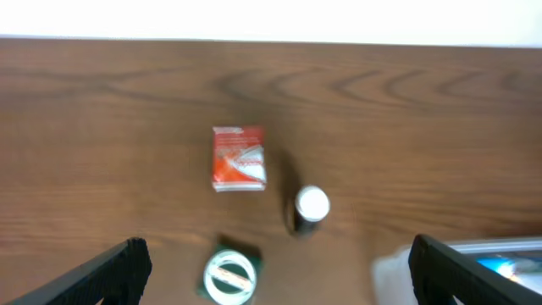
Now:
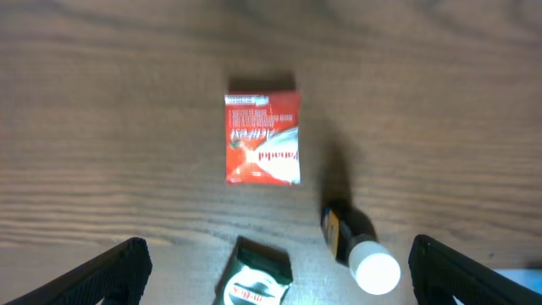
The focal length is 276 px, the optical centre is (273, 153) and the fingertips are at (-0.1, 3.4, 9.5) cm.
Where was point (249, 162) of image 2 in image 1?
[230, 167]
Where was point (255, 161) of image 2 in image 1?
[234, 166]
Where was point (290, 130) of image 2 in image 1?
[258, 148]
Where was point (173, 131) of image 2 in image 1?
[175, 159]
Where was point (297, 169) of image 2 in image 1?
[264, 174]
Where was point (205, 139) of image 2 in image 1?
[198, 164]
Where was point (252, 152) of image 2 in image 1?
[232, 161]
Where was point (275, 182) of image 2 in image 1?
[248, 183]
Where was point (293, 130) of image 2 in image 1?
[260, 149]
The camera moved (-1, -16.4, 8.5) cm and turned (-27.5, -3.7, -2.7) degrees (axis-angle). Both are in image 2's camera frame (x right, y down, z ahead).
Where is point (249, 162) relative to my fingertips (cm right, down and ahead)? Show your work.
Same point in image 1: (230, 167)
Lens distortion: small
Without the rotation = (230, 167) rotated by (27.5, 3.7, 2.7) degrees = (248, 25)
Disparity in y = 25 − 162 = -137 px
Pixels from centre = 25 − 153 = -128 px
Depth = (focal length × move down − pixels from centre × move ahead) ÷ disparity = (276 × (-16.4) − (-128) × 8.5) ÷ (-137) = (-4526.4 − (-1088)) ÷ (-137) = -3438.4 ÷ (-137) = 25.1 cm
Right of the camera = (x − centre x) × depth ÷ focal length = (249 − 273) × 25.1 ÷ 276 = -2.2 cm
Down from the camera = (y − centre y) × depth ÷ focal length = (162 − 153) × 25.1 ÷ 276 = 0.8 cm
From the fingertips = (right, down, depth) − fingertips = (-2.2, 0.8, 25.1) − (-0.1, 3.4, 9.5) = (-2.1, -2.6, 15.6) cm
Between the fingers? no
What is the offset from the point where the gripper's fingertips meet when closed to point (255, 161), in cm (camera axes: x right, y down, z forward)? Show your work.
Same point in image 1: (234, 166)
Lens distortion: small
Without the rotation = (234, 166) rotated by (27.5, 3.7, 2.7) degrees = (252, 24)
Disparity in y = 24 − 161 = -137 px
Pixels from centre = 24 − 153 = -129 px
Depth = (focal length × move down − pixels from centre × move ahead) ÷ disparity = (276 × (-16.4) − (-129) × 8.5) ÷ (-137) = (-4526.4 − (-1096.5)) ÷ (-137) = -3429.9 ÷ (-137) = 25.0 cm
Right of the camera = (x − centre x) × depth ÷ focal length = (255 − 273) × 25.0 ÷ 276 = -1.6 cm
Down from the camera = (y − centre y) × depth ÷ focal length = (161 − 153) × 25.0 ÷ 276 = 0.7 cm
From the fingertips = (right, down, depth) − fingertips = (-1.6, 0.7, 25.0) − (-0.1, 3.4, 9.5) = (-1.5, -2.7, 15.5) cm
Between the fingers? no
